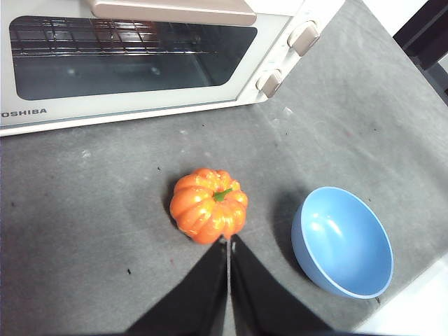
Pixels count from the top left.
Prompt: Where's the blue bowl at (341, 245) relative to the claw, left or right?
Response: right

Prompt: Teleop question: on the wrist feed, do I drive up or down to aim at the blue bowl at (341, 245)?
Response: down

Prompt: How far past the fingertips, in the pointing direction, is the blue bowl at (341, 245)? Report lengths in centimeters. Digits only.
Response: 26.3

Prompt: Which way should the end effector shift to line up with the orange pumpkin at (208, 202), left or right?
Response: left

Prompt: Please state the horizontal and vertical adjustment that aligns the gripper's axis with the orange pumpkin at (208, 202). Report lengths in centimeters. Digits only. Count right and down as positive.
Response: -2.2, 7.6

